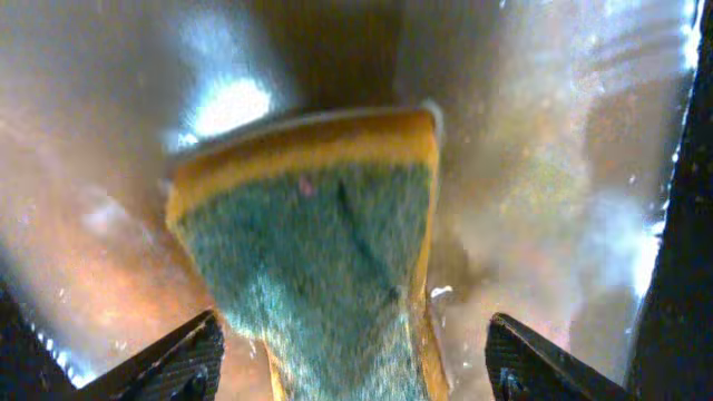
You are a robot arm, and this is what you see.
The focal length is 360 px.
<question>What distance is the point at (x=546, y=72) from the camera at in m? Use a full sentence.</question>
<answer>The range from the camera to the point at (x=546, y=72) is 0.079 m.</answer>
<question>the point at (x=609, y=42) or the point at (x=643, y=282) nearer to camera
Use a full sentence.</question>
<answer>The nearer to the camera, of the point at (x=609, y=42) and the point at (x=643, y=282), is the point at (x=609, y=42).</answer>
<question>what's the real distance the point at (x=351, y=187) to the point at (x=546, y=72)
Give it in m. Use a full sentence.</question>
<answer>A string stretched from the point at (x=351, y=187) to the point at (x=546, y=72) would measure 0.050 m.</answer>
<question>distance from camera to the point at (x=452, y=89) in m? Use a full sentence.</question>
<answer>The point at (x=452, y=89) appears at a camera distance of 0.079 m.</answer>
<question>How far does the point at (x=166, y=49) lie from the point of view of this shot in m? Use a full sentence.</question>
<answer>The camera is separated from the point at (x=166, y=49) by 0.074 m.</answer>
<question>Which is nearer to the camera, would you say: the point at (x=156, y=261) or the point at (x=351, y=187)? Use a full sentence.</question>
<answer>In this photo, of the point at (x=156, y=261) and the point at (x=351, y=187), the one closer to the camera is the point at (x=351, y=187).</answer>
